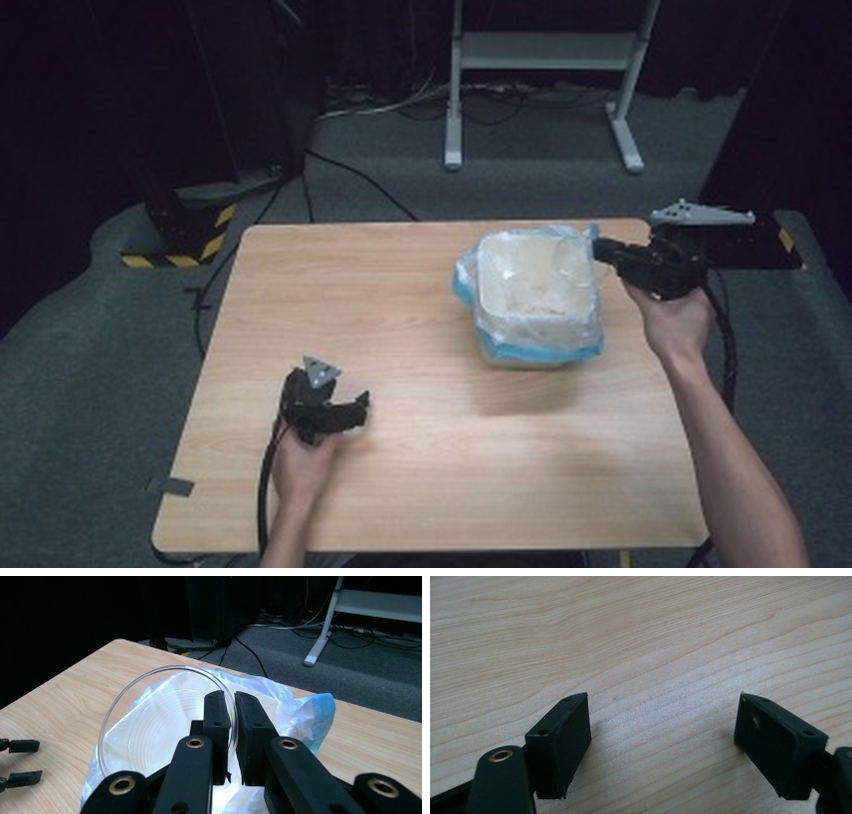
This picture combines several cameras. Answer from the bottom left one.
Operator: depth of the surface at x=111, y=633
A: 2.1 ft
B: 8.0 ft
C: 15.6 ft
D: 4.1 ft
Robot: D
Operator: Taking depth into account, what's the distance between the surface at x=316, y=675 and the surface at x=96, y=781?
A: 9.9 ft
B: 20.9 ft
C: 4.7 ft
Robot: C
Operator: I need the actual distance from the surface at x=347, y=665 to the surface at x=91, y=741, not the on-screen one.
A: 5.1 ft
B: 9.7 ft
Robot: A
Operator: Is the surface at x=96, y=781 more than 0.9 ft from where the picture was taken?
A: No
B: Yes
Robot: A
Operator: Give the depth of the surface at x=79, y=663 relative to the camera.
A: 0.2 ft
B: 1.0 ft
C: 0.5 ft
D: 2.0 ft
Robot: D
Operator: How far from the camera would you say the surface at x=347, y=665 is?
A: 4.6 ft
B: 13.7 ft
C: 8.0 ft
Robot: A
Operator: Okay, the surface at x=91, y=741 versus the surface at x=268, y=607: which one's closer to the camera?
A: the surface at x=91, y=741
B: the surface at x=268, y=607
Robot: A
